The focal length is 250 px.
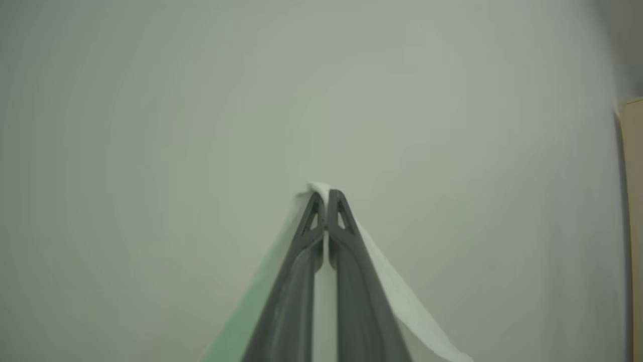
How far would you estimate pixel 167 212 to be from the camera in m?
0.37

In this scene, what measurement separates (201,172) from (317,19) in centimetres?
35.7

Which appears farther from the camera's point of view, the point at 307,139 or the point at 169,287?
the point at 307,139

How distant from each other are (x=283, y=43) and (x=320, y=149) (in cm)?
20.2

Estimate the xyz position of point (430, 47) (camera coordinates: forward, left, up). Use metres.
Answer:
(0.537, -0.240, 0.323)

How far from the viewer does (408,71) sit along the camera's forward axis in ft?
1.70

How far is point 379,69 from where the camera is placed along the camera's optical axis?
1.626 ft

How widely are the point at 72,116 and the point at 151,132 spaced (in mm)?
102

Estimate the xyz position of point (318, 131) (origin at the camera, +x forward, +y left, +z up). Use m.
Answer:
(0.449, 0.008, 0.110)

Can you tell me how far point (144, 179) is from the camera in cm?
35.8

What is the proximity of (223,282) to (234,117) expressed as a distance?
27.2cm

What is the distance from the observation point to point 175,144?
1.210 feet

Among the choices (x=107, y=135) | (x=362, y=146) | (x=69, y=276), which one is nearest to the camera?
(x=69, y=276)

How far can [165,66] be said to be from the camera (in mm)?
365

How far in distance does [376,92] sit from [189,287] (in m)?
0.48

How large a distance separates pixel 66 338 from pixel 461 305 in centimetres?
65.2

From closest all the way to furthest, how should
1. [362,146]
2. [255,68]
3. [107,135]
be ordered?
[107,135] < [255,68] < [362,146]

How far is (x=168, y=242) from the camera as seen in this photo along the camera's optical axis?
36.8 cm

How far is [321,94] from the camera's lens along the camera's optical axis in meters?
0.46

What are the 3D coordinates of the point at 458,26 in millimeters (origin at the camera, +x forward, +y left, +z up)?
(559, -320, 389)

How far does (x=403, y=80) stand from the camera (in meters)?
0.51

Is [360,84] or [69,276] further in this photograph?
[360,84]
